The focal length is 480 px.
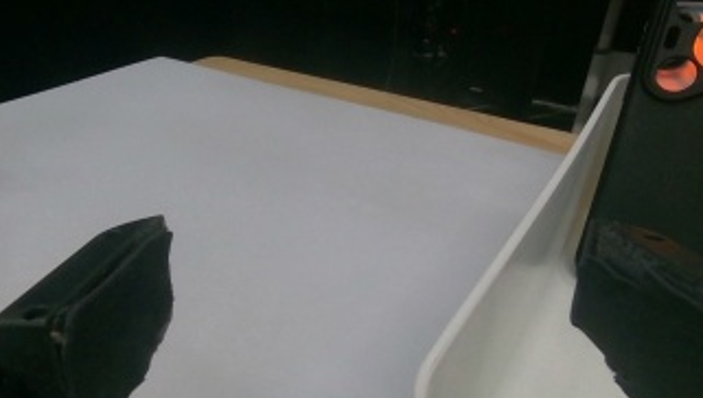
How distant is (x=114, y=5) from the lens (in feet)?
3.919

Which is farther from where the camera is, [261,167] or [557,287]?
[261,167]

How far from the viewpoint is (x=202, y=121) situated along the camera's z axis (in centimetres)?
46.2

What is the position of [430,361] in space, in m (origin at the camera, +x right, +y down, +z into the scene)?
(0.017, 0.036, 0.104)

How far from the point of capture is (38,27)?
3.347ft

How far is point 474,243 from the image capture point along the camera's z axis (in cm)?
29.9

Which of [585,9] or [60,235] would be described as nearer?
[60,235]

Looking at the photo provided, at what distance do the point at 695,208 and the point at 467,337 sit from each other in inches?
7.65

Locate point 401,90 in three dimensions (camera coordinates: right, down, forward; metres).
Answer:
(0.175, -0.383, 1.715)

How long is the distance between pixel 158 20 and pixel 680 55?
4.467 ft

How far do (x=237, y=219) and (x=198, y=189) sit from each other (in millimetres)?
55

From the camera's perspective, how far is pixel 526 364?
0.722ft

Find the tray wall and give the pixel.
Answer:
(506, 272)

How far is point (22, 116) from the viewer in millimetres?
471

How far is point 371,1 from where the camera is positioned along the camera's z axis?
4.926 feet

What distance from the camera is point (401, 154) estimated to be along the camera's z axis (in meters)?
0.404

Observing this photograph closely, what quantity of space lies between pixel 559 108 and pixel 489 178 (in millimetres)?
1849

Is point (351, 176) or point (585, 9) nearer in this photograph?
point (351, 176)

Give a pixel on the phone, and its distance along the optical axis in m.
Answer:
(701, 141), 0.248 m
